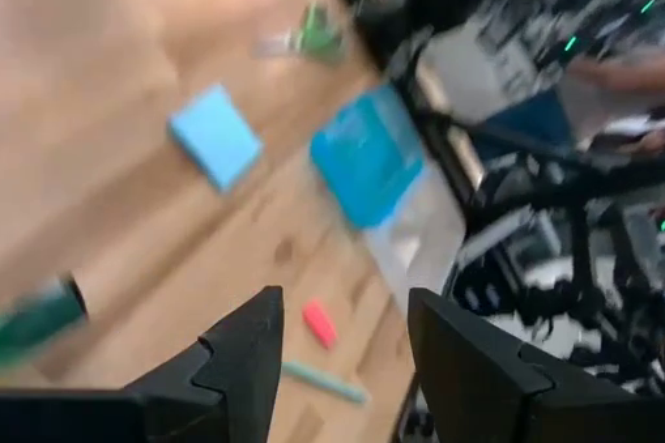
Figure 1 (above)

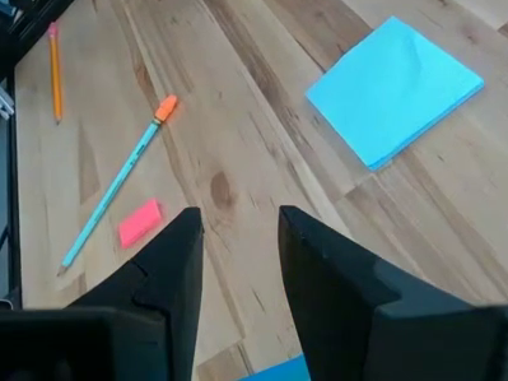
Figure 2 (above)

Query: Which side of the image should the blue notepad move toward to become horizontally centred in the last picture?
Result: left
